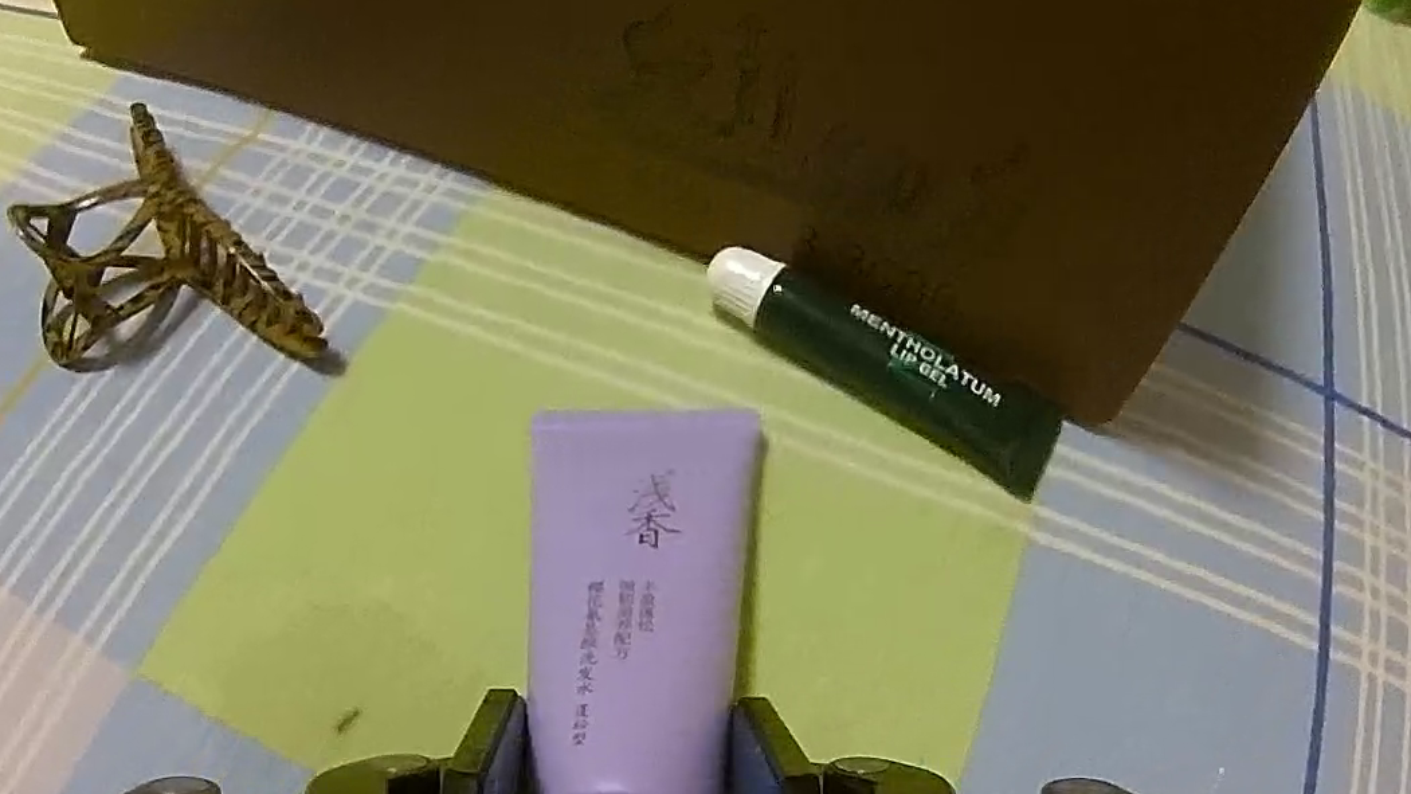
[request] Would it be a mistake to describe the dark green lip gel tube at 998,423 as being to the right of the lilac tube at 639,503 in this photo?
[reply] no
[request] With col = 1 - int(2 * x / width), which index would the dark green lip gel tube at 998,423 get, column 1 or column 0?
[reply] column 0
